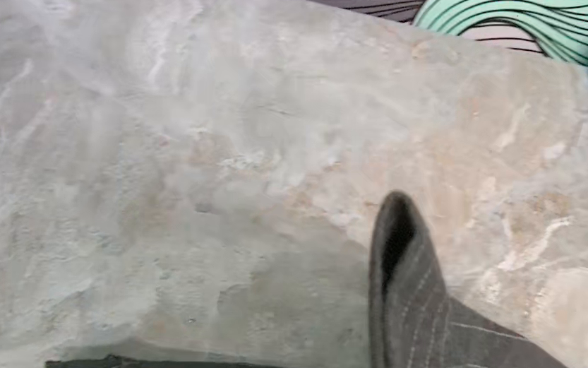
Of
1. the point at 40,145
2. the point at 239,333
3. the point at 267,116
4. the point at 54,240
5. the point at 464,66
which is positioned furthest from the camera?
the point at 464,66

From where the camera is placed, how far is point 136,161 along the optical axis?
13.95 inches

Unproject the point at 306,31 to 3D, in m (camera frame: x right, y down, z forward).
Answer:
(0.016, -0.124, 0.458)

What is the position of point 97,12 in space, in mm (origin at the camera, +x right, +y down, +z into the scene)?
(-147, -120, 436)

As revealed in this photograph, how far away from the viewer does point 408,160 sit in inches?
15.07

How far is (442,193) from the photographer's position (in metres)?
0.366

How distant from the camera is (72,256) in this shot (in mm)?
308

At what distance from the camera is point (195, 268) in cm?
30.9

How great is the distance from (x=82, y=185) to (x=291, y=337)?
16.3 centimetres

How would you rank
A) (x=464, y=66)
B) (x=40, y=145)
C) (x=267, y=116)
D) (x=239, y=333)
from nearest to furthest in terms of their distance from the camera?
(x=239, y=333) < (x=40, y=145) < (x=267, y=116) < (x=464, y=66)

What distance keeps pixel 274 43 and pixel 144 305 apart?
24.3cm

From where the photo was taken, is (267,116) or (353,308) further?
(267,116)

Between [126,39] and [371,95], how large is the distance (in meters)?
0.196

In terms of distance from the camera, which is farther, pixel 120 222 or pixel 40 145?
pixel 40 145

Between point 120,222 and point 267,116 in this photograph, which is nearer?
point 120,222

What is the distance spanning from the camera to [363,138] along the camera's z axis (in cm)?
39.1

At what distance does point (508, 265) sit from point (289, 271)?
0.539 ft

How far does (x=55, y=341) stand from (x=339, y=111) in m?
0.249

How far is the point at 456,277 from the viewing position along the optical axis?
32.1 cm

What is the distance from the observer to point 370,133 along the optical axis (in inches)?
15.61

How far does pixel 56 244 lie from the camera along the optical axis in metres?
0.312

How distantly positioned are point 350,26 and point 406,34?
0.057 metres

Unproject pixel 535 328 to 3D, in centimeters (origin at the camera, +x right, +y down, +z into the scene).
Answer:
(17.1, 9.4, 30.2)
